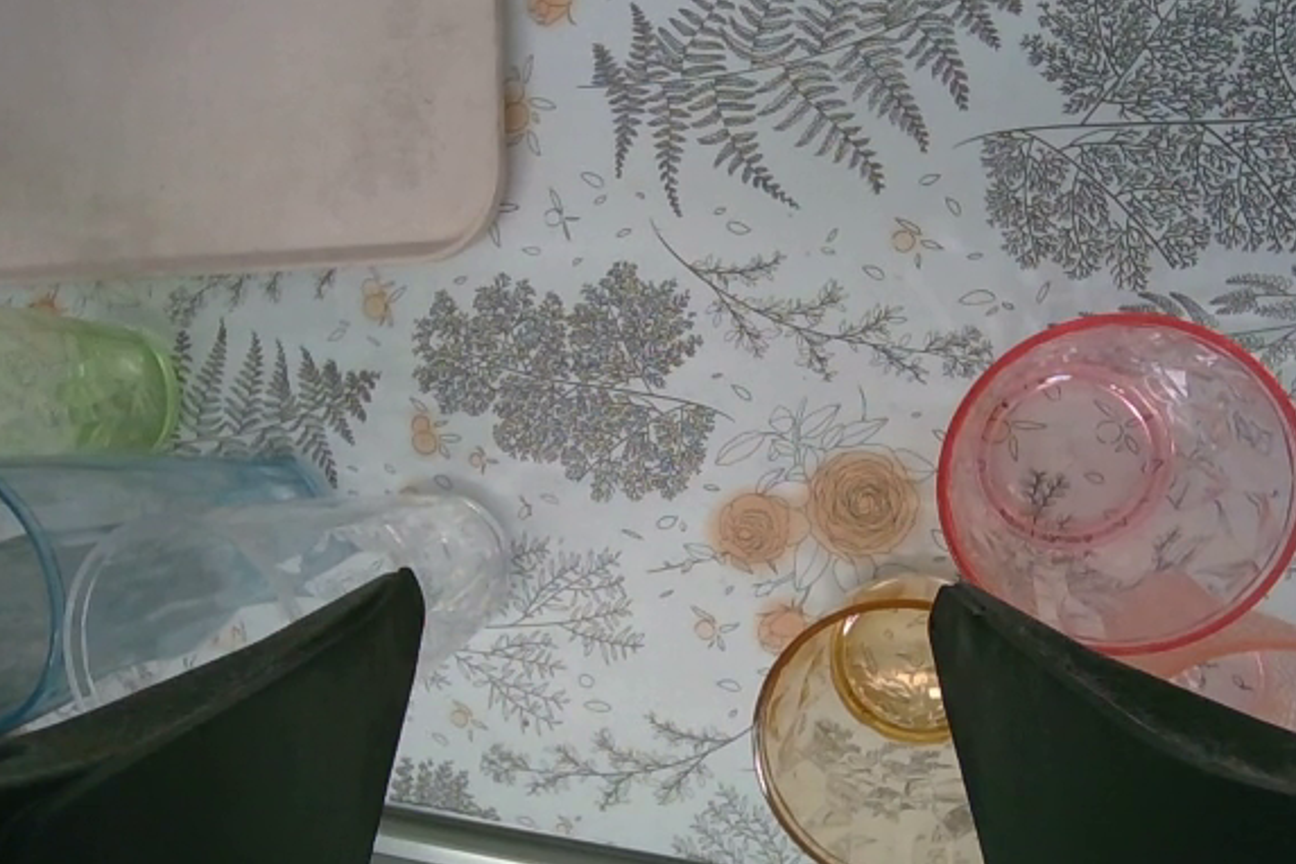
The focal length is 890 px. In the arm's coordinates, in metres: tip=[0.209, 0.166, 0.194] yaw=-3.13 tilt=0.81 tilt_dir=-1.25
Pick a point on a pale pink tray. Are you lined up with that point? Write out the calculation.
Pale pink tray: at (179, 109)
Going straight down, the gripper lands at: (835, 489)
Gap right in the image ≈ -0.280 m
Gap up in the image ≈ 0.155 m
Image right, in the arm's axes = (cos(yaw), sin(yaw)) = (cos(-3.13), sin(-3.13)) = (-1.000, -0.012)
Image up, in the arm's axes = (-sin(yaw), cos(yaw)) = (0.012, -1.000)
Move = gap right * image right + gap up * image up = -0.280 * (-1.000, -0.012) + 0.155 * (0.012, -1.000) = (0.282, -0.152) m
New position = tip + move = (0.209, 0.166) + (0.282, -0.152) = (0.491, 0.014) m
Distance to move = sqrt(0.282^2 + (-0.152)^2) = 0.320 m
Lined up (within 0.02 m)? 0.320 >= 0.02, so no
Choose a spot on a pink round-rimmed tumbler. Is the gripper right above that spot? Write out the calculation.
Pink round-rimmed tumbler: at (1125, 460)
Going straight down, the gripper lands at: (835, 489)
Gap right in the image ≈ 0.096 m
Gap up in the image ≈ 0.013 m
Image right, in the arm's axes = (cos(yaw), sin(yaw)) = (cos(-3.13), sin(-3.13)) = (-1.000, -0.012)
Image up, in the arm's axes = (-sin(yaw), cos(yaw)) = (0.012, -1.000)
Move = gap right * image right + gap up * image up = 0.096 * (-1.000, -0.012) + 0.013 * (0.012, -1.000) = (-0.096, -0.014) m
New position = tip + move = (0.209, 0.166) + (-0.096, -0.014) = (0.113, 0.152) m
Distance to move = sqrt((-0.096)^2 + (-0.014)^2) = 0.097 m
Lined up (within 0.02 m)? 0.097 >= 0.02, so no
